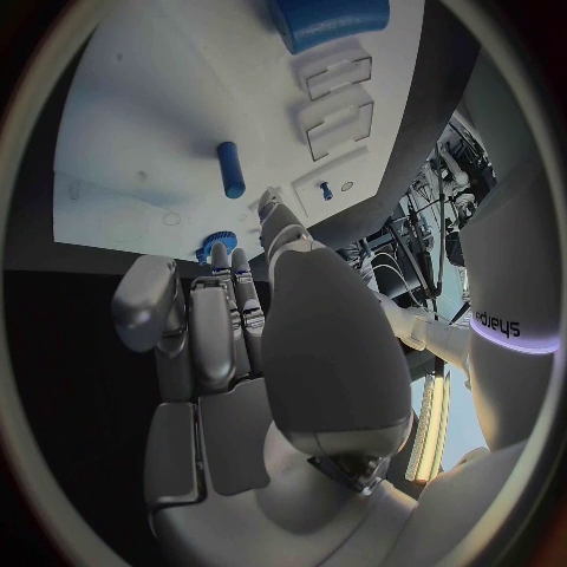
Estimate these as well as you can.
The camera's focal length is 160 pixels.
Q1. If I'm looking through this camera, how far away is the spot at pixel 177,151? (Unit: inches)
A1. 3.8 inches.

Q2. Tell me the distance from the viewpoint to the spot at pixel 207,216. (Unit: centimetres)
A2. 19.2 centimetres.

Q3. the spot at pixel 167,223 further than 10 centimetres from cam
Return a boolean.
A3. True

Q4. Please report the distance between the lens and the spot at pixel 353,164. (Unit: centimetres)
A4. 18.1 centimetres.

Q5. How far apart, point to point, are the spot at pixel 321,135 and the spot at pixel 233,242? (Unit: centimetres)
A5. 19.3 centimetres.

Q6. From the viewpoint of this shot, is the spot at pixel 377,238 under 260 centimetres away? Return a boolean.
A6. True

